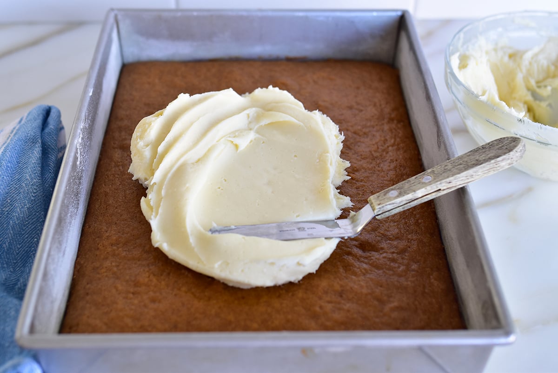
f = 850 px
depth of the spatula metal blade @ column 303, row 228
Give it in cm. Number only.
53.6

Judge whether the spot at column 125, row 245 lies more than 100 centimetres away from the camera.
no

What depth does the camera see the spot at column 436, row 127 at in cm? Number only.
58.8

Along the viewing direction, how far away is the spread frosting on cake @ column 238, row 182 in cm? Number only.
56.5

Please determine how far apart the offset spatula @ column 397, row 195 and the spot at column 436, row 127 are. Give it in cm. Number only.
8.4

How far is the offset spatula @ column 397, row 195 from where the picture was taken in cm? Number only.
52.7

I'd like the distance from the camera to the spot at column 490, row 126. Give it in cm. Number only.
61.4

How much distance separates the camera from the spot at column 500, row 247 in cm? Number only.
59.4

